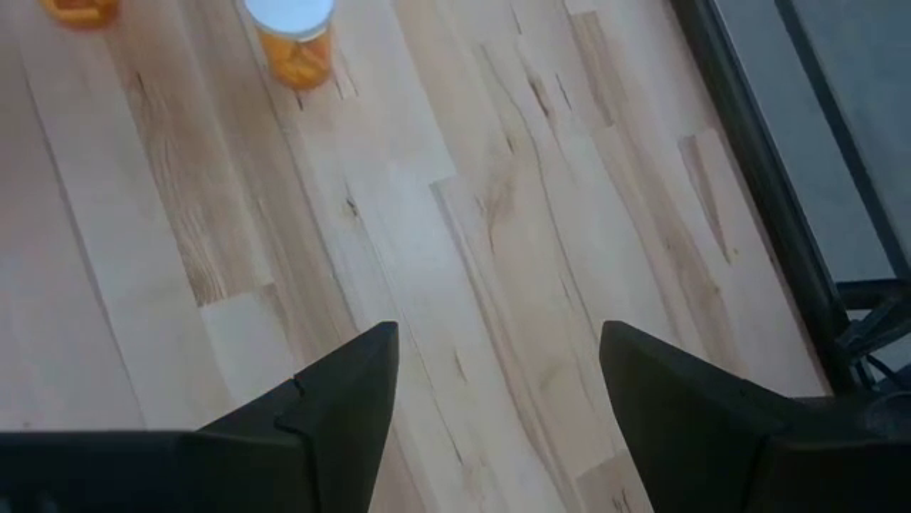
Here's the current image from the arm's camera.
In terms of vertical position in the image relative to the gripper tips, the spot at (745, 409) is further down.
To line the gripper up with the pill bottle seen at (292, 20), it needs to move 9.3 centimetres to the left.
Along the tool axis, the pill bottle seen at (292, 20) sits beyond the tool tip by 16.3 centimetres.
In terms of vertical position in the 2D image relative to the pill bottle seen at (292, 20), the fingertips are further down.
